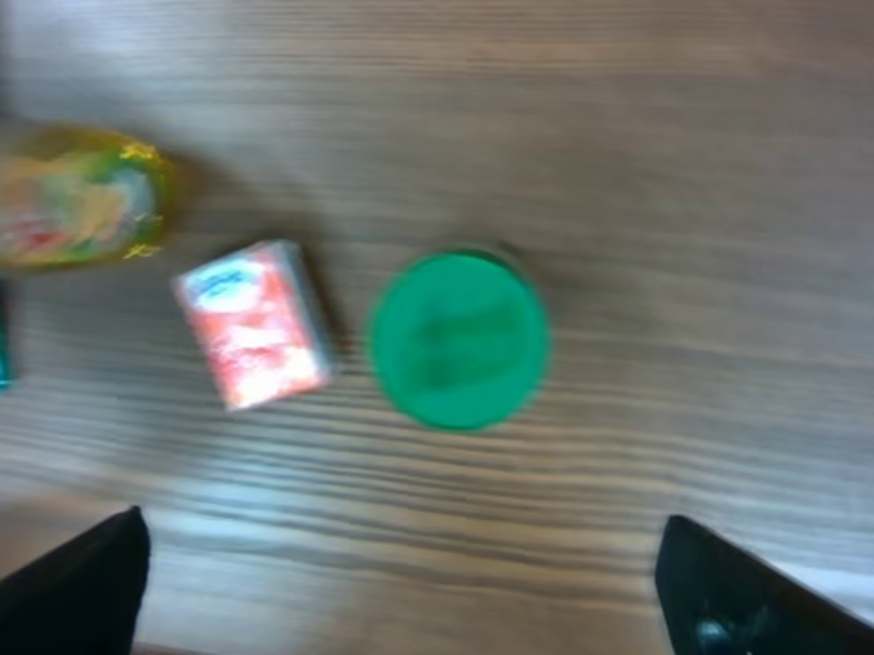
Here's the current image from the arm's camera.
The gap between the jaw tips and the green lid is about 12.2 centimetres.
